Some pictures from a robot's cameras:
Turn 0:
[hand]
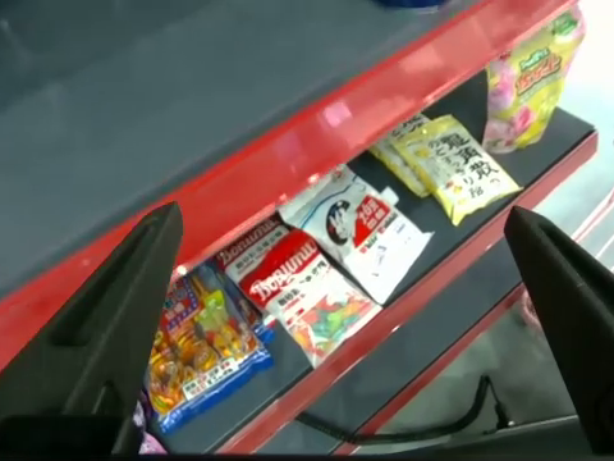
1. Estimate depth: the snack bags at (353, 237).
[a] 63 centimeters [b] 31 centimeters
[a]
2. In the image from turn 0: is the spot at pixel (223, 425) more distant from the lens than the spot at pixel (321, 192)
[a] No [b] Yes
[a]
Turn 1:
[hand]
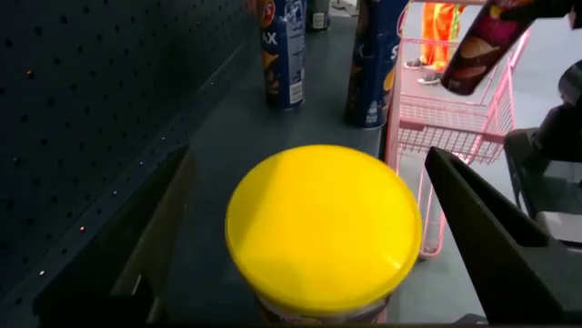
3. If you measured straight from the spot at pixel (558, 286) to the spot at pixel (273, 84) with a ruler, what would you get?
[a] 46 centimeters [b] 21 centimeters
[a]
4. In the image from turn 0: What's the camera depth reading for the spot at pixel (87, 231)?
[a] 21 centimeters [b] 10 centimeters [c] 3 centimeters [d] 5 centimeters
[a]
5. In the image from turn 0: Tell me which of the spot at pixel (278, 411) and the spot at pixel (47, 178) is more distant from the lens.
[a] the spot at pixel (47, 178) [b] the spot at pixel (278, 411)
[b]
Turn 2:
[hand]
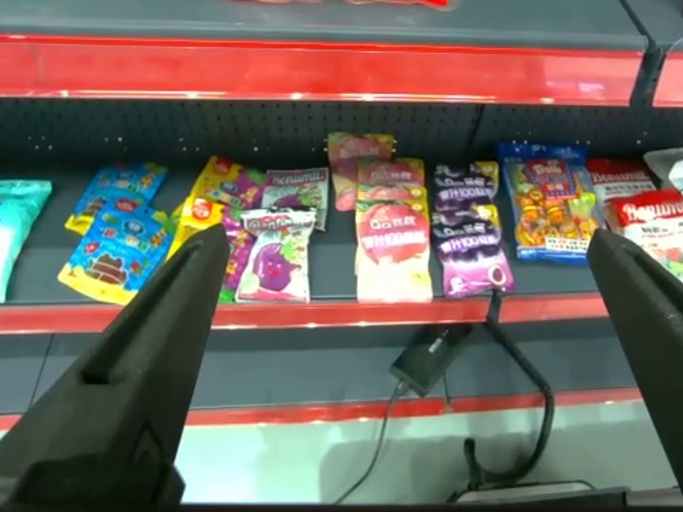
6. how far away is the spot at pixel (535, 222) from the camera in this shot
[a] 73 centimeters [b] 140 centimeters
[a]
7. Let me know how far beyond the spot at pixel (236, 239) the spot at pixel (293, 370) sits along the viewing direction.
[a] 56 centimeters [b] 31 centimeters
[b]
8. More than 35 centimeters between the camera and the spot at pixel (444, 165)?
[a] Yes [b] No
[a]
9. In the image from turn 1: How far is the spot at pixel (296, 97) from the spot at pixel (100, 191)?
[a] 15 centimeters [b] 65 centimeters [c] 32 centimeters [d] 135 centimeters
[c]
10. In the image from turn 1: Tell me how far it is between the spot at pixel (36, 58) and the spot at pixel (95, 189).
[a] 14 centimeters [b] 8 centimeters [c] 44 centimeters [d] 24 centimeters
[a]
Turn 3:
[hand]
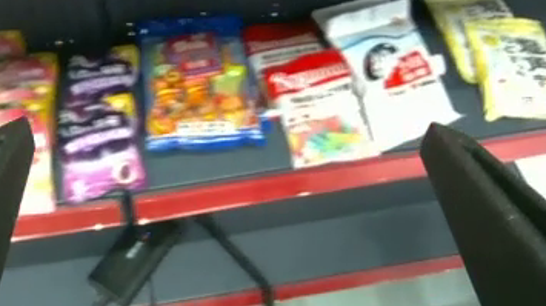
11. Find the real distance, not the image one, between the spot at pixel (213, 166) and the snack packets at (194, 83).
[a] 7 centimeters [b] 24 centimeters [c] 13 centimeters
[c]
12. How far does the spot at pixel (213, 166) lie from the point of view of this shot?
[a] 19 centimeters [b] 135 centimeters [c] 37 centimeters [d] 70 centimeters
[d]
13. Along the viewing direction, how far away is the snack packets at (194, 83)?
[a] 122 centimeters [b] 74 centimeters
[b]
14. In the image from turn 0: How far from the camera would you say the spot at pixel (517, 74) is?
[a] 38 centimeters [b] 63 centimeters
[b]
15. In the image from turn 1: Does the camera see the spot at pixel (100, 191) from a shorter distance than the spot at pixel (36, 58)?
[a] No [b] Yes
[a]
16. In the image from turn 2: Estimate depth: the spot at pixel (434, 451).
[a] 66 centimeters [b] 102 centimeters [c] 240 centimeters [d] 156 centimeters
[b]
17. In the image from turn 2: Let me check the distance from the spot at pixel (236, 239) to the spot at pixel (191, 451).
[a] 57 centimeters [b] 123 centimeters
[a]
